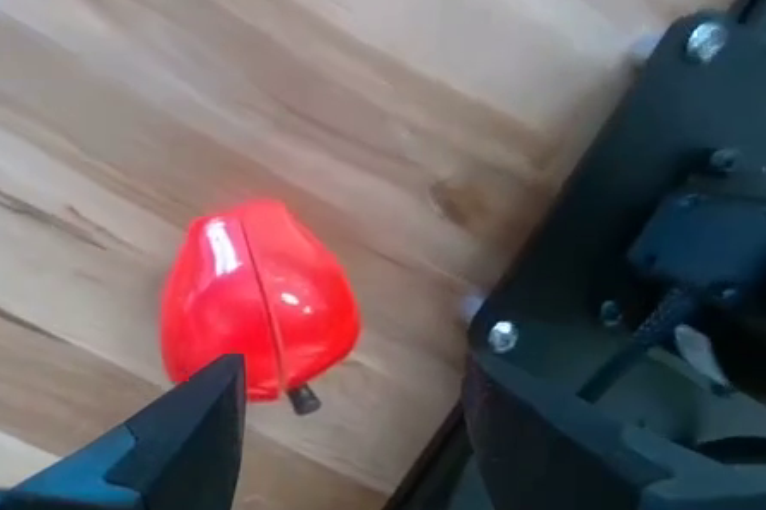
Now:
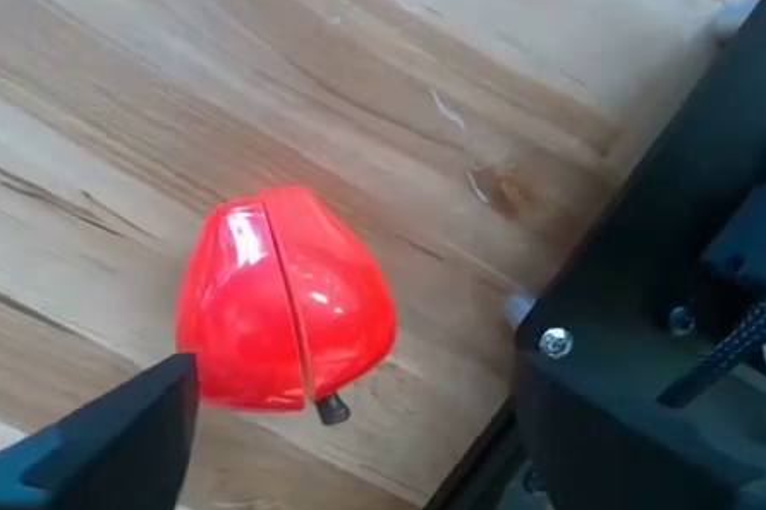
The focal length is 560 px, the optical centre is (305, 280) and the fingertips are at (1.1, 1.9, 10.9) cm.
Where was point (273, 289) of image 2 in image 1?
[249, 292]
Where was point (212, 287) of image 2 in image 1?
[193, 293]
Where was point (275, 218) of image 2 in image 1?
[250, 230]
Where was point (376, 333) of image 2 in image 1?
[342, 330]
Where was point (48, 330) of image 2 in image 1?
[38, 338]
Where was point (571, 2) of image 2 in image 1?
[509, 35]
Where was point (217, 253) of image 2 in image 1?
[198, 262]
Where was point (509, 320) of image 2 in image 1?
[462, 317]
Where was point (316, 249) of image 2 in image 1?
[288, 256]
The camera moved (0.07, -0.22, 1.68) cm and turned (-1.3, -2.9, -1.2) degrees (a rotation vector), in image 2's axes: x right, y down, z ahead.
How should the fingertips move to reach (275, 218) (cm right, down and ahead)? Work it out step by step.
In image 1: (250, 230)
Lens distortion: small
Without the rotation = (250, 230) rotated by (1.3, 2.9, 1.2) degrees = (280, 217)
Disparity in x = 280 - 275 = 5 px, too small to triangulate
Estimated depth ~ 13.9 cm
Right of the camera = (x - centre x) * depth / focal length = (275 - 305) * 13.9 / 560 = -0.7 cm
Down from the camera = (y - centre y) * depth / focal length = (218 - 280) * 13.9 / 560 = -1.5 cm
Offset = (right, down, depth) - fingertips = (-0.7, -1.5, 13.9) - (1.1, 1.9, 10.9) = (-1.8, -3.4, 3.0) cm
Between the fingers? no
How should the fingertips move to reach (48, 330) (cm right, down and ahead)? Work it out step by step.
In image 1: (38, 338)
Lens distortion: small
Without the rotation = (38, 338) rotated by (1.3, 2.9, 1.2) degrees = (71, 319)
Disparity in x = 71 - 48 = 23 px
Pixels from centre = 71 - 305 = -234 px
Depth = (focal length * move right - pixels from centre * move ahead) / disparity = (560 * 0.07 - (-234) * 1.68) / 23 = (39.2 - (-393.12)) / 23 = 432.32 / 23 = 18.8 cm
Right of the camera = (x - centre x) * depth / focal length = (48 - 305) * 18.8 / 560 = -8.6 cm
Down from the camera = (y - centre y) * depth / focal length = (330 - 280) * 18.8 / 560 = 1.7 cm
Offset = (right, down, depth) - fingertips = (-8.6, 1.7, 18.8) - (1.1, 1.9, 10.9) = (-9.7, -0.2, 7.9) cm
Between the fingers? no
